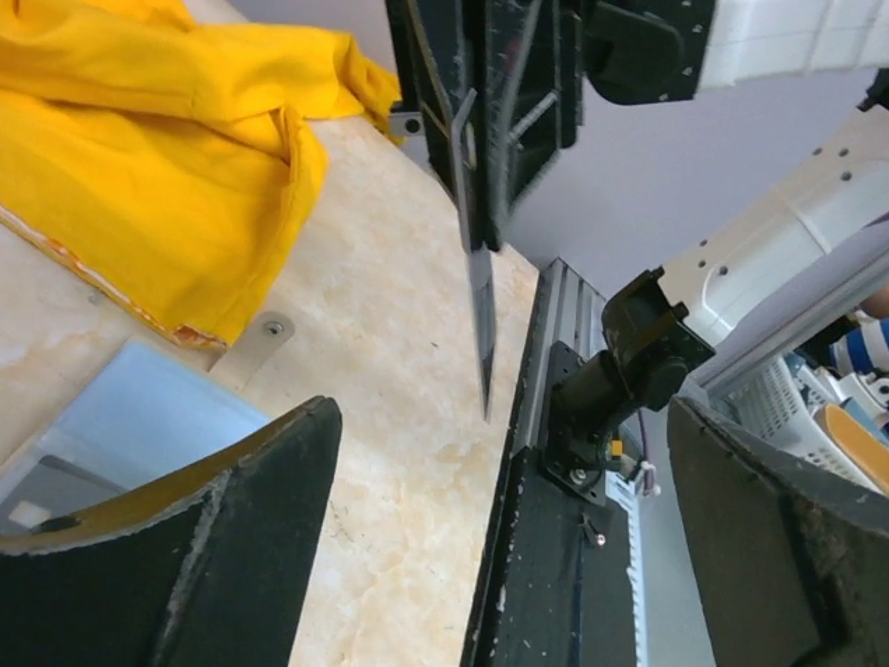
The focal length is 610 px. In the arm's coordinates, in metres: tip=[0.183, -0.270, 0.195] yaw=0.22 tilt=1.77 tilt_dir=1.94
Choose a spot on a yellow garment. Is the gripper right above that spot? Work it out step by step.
Yellow garment: pixel (109, 115)
Spot straight below the gripper: below the picture
Gap right in the picture ≈ -0.198 m
Gap up in the picture ≈ 0.291 m
Picture right, in the arm's axes = (cos(yaw), sin(yaw)) = (cos(0.22), sin(0.22)) = (0.976, 0.218)
Picture up, in the arm's axes = (-sin(yaw), cos(yaw)) = (-0.218, 0.976)
Move = gap right · picture right + gap up · picture up = -0.198 · (0.976, 0.218) + 0.291 · (-0.218, 0.976) = (-0.257, 0.241) m
New position = tip + move = (0.183, -0.270) + (-0.257, 0.241) = (-0.074, -0.029) m
Length of the move = √((-0.257)² + 0.241²) = 0.352 m
Lined up (within 0.02 m)? 0.352 ≥ 0.02, so no
